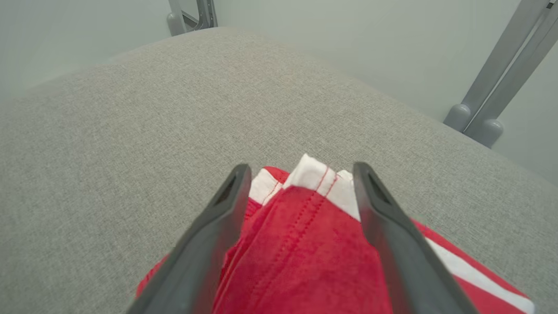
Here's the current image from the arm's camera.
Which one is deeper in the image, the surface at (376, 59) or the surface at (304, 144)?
The surface at (376, 59).

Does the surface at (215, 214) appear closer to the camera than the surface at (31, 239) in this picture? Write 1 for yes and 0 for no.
1

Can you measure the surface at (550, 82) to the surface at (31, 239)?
68.1 centimeters.

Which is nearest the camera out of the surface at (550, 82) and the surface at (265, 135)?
The surface at (265, 135).

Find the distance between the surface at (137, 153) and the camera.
23.9 centimeters.

